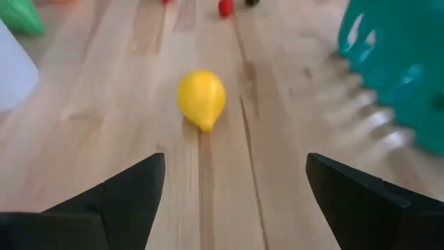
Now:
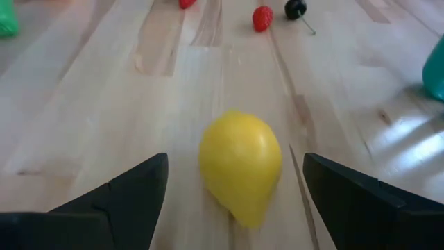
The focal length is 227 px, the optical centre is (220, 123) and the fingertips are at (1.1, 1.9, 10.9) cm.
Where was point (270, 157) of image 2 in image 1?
[217, 95]
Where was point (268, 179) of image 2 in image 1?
[217, 106]
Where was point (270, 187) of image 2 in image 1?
[219, 112]
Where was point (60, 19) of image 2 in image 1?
[71, 19]
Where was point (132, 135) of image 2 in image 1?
[135, 91]
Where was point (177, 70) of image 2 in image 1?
[163, 50]
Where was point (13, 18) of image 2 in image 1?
[39, 21]
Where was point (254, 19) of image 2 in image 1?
[219, 9]
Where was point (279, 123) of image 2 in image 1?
[233, 81]
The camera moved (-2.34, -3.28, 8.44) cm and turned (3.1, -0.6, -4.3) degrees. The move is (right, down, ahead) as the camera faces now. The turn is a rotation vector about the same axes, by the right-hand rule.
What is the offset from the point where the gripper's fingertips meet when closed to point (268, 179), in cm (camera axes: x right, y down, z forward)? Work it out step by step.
Same point in image 1: (217, 106)
Lens distortion: small
With the camera's turn undone = (217, 106) rotated by (-3.1, 0.6, 4.3) degrees = (220, 118)
Parallax in y = 118 - 179 = -61 px
Pixels from centre = 118 - 123 = -5 px
Depth = (focal length × move down - pixels from centre × move ahead) / parallax = (227 × (-3.28) - (-5) × 8.44) / (-61) = (-744.56 - (-42.2)) / (-61) = -702.36 / (-61) = 11.5 cm
Right of the camera = (x - centre x) × depth / focal length = (268 - 220) × 11.5 / 227 = 2.4 cm
Down from the camera = (y - centre y) × depth / focal length = (179 - 123) × 11.5 / 227 = 2.8 cm
From the fingertips = (right, down, depth) - fingertips = (2.4, 2.8, 11.5) - (1.1, 1.9, 10.9) = (1.3, 0.9, 0.6) cm
Is that point where the fingertips would close? maybe
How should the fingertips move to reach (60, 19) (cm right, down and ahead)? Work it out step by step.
Same point in image 1: (71, 19)
Lens distortion: small
With the camera's turn undone = (71, 19) rotated by (-3.1, 0.6, 4.3) degrees = (85, 24)
Parallax in x = 85 - 60 = 25 px
Pixels from centre = 85 - 220 = -135 px
Depth = (focal length × move right - pixels from centre × move ahead) / parallax = (227 × (-2.34) - (-135) × 8.44) / 25 = (-531.18 - (-1139.4)) / 25 = 608.22 / 25 = 24.3 cm
Right of the camera ≈ -17.3 cm
Down from the camera ≈ -11.3 cm
From the fingertips = (right, down, depth) - fingertips = (-17.3, -11.3, 24.3) - (1.1, 1.9, 10.9) = (-18.4, -13.2, 13.4) cm
Is that point where the fingertips would close? no
